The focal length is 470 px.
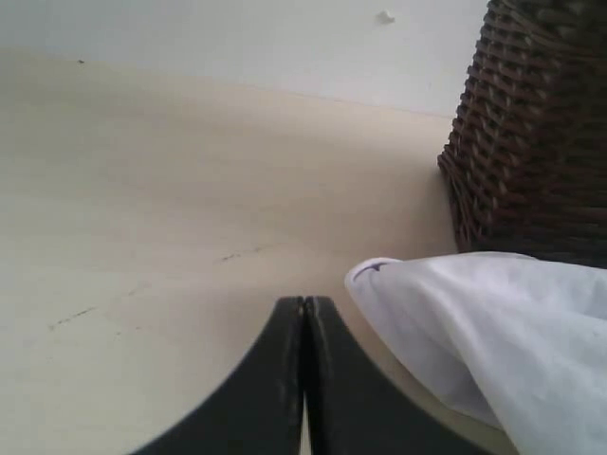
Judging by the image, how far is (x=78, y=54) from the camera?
0.642 metres

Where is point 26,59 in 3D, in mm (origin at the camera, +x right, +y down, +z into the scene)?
(-363, -194, 622)

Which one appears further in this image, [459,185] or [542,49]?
[459,185]

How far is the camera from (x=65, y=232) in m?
0.376

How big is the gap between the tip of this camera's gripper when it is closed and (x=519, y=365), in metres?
0.164

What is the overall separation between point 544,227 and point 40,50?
2.129 ft

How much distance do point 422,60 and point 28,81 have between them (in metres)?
0.504

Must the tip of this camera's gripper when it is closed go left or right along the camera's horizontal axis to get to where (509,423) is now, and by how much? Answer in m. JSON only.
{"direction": "right", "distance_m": 0.097}

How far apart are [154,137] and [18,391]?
306 mm

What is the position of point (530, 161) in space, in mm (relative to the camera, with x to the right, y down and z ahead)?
(165, -32, 340)

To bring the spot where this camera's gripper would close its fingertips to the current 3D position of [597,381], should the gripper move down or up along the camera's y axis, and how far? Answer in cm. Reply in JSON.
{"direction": "down", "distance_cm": 5.2}

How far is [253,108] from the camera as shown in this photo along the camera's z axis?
2.013 feet

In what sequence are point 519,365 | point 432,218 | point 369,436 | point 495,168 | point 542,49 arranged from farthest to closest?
point 432,218, point 495,168, point 542,49, point 519,365, point 369,436

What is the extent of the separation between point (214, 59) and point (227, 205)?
29.1 centimetres

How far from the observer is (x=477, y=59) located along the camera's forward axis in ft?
1.457

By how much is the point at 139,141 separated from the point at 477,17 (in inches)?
17.77

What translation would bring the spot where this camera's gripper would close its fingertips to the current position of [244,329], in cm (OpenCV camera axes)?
(-4.2, 5.4, 20.7)

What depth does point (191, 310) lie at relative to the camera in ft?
1.093

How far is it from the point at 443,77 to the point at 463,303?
0.473 m

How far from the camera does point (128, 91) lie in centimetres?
59.6

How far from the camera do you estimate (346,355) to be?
0.086 m

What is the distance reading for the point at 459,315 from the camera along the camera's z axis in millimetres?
257

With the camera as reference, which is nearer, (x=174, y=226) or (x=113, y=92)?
(x=174, y=226)

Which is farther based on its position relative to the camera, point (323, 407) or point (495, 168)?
point (495, 168)

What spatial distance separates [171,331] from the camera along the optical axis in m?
0.317

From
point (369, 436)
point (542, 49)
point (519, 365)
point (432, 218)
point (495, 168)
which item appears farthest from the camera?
point (432, 218)

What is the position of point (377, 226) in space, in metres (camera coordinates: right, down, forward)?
(0.073, 0.019, 0.449)
